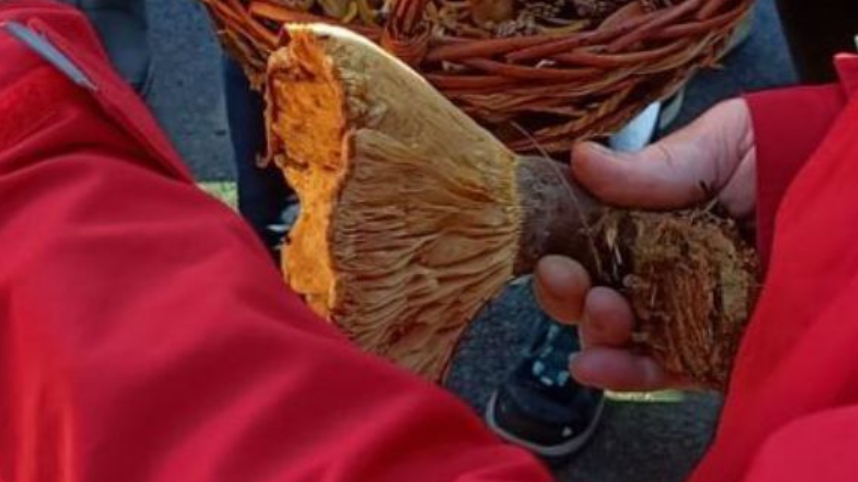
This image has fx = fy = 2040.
Taking depth into account, the large mushroom with gills @ [467, 217] and point [249, 430] are 0.25 meters apart.
Looking at point [190, 377] and the large mushroom with gills @ [467, 217], what sits nearer the lens is point [190, 377].
From the look of it, point [164, 434] is 0.60 meters from the camera.
